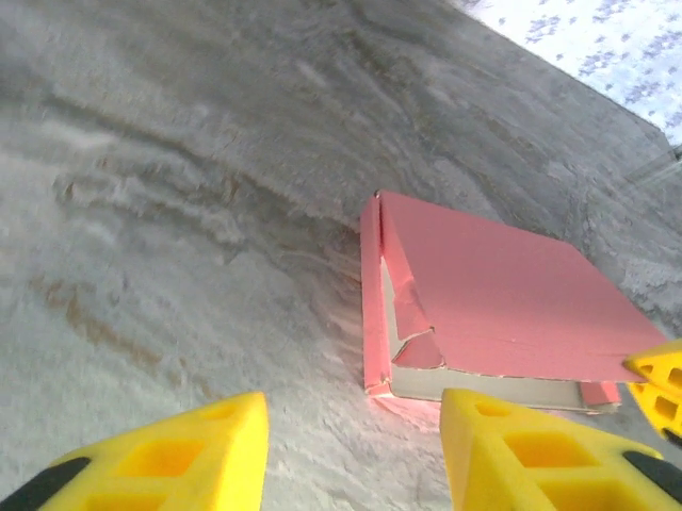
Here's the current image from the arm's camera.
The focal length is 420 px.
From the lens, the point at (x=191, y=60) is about 31 centimetres away.
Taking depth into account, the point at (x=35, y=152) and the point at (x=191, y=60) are 13 centimetres apart.
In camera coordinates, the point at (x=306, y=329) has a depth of 26 centimetres.
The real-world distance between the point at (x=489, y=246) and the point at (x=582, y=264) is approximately 10 centimetres.
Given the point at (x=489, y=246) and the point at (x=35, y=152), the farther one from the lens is the point at (x=489, y=246).
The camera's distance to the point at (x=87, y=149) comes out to 24 centimetres.
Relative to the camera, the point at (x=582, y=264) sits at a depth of 33 centimetres.
